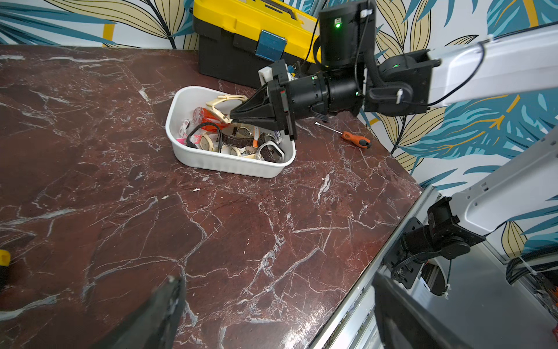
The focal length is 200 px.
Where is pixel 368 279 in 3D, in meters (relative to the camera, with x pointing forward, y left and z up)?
(0.394, -0.183, -0.199)

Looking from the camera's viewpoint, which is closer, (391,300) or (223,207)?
(391,300)

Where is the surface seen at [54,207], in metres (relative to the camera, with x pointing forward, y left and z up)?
(0.269, 0.310, -0.043)

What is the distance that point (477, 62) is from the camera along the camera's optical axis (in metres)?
0.217

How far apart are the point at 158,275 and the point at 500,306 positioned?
2.532 ft

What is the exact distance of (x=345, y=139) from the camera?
0.632 metres

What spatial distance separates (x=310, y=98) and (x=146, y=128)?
32.4 cm

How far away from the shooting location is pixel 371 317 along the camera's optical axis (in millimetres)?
354

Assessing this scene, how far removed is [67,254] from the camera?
0.249 m

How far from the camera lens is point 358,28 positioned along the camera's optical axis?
242 mm

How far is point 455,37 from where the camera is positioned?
52.6cm

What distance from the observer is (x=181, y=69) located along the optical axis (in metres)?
0.514

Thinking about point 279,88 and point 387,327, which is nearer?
point 387,327

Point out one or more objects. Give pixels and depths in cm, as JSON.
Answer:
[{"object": "orange-handled screwdriver", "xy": [354, 140], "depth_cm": 62.0}, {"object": "watch", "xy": [225, 99], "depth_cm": 36.4}, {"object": "storage box", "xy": [229, 165], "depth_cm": 37.3}]

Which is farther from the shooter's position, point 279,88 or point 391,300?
point 279,88

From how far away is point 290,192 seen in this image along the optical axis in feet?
1.427

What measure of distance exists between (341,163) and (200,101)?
395mm
